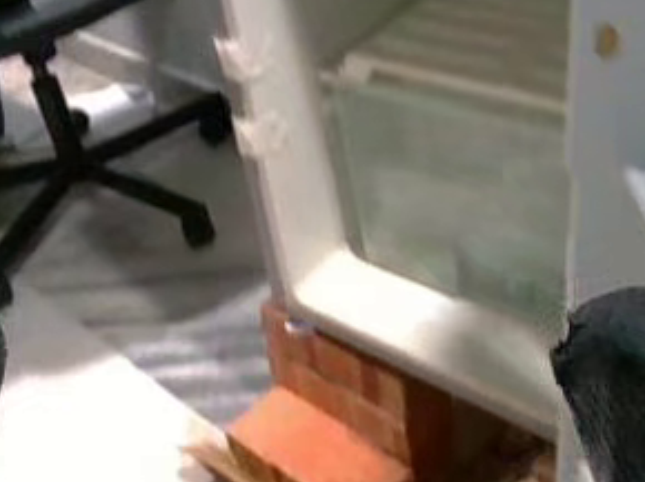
**Question:** If you stretched a string from point (x=185, y=396) straight to point (x=461, y=9), how long would it be?
**Answer:** Looks like 23.7 inches.

**Question:** Quick check: how far is point (x=432, y=312) from point (x=641, y=7)?
**Answer:** ~21.2 inches

**Question:** how much behind point (x=641, y=367) is point (x=118, y=480)
**Answer:** About 38.7 inches further away.

**Question:** I need to know which of point (x=461, y=9) and point (x=185, y=396) is farther from the camera.
**Answer:** Point (x=185, y=396) is farther.

**Question:** Tell me which of point (x=432, y=312) and point (x=641, y=438) is more distant from the lens.
**Answer:** I think point (x=432, y=312).

